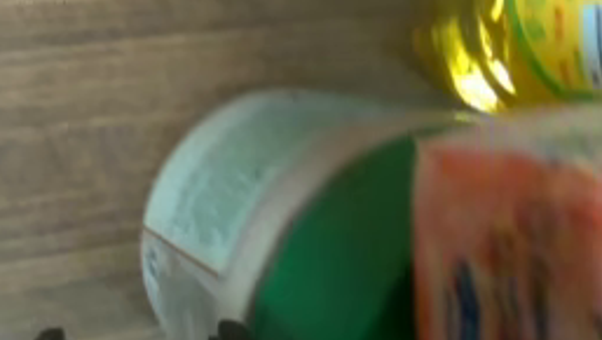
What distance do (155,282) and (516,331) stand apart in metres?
0.094

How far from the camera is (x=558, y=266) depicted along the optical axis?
0.240 feet

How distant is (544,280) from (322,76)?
110 mm

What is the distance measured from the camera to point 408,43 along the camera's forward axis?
0.188 meters

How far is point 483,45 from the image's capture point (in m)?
0.173

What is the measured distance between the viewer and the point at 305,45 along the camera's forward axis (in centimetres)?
17.5

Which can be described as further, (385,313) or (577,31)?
(577,31)

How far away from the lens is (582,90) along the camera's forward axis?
0.155m

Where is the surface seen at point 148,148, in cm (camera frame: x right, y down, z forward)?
(-3.3, -0.4, 16.3)

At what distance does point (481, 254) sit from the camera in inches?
3.22

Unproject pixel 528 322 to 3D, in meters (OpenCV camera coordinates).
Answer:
(0.020, 0.014, 0.077)

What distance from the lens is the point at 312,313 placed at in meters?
0.102

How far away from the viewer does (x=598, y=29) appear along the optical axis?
0.147m

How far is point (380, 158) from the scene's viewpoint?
4.41 inches

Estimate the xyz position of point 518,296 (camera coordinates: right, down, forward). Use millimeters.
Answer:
(20, 12, 78)

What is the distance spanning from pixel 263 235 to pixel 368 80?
0.078 metres

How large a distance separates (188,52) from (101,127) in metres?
0.025

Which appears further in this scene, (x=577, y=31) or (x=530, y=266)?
(x=577, y=31)

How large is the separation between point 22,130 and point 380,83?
8.4cm

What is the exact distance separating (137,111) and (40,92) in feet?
0.069
